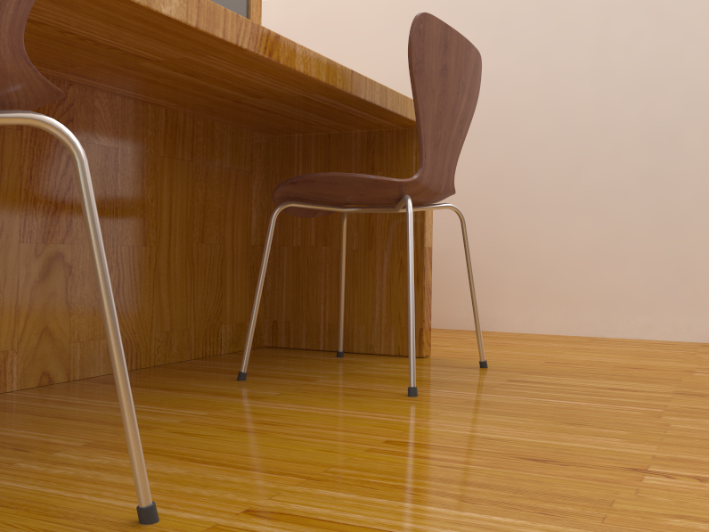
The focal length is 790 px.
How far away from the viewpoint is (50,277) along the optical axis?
147 centimetres

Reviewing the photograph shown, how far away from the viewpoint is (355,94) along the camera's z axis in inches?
61.0

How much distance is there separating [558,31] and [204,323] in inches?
58.3

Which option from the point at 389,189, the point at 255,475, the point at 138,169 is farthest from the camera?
the point at 138,169

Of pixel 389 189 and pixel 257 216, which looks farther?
pixel 257 216

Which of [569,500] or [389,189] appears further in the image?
[389,189]

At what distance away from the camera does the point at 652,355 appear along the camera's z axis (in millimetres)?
2000

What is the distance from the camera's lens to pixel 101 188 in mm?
1571

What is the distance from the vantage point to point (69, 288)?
1.51 m

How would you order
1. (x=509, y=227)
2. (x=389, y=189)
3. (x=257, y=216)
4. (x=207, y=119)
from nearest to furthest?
(x=389, y=189) < (x=207, y=119) < (x=257, y=216) < (x=509, y=227)

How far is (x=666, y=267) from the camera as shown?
236 centimetres

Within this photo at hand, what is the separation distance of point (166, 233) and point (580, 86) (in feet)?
4.70

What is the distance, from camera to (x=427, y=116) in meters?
1.47

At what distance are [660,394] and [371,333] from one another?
29.5 inches

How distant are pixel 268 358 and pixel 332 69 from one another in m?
0.72

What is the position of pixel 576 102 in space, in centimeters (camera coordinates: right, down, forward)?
(71, -52, 248)

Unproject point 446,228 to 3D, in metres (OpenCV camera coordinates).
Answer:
(0.31, -0.13, 2.68)

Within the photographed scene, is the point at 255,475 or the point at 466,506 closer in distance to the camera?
the point at 466,506

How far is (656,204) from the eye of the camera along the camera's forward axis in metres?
2.37

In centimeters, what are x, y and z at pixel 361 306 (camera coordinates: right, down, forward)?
(2, 10, 197)

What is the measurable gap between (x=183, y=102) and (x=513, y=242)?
51.1 inches

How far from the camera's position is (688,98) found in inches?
91.5

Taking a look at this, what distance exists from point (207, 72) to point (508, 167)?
1.42m
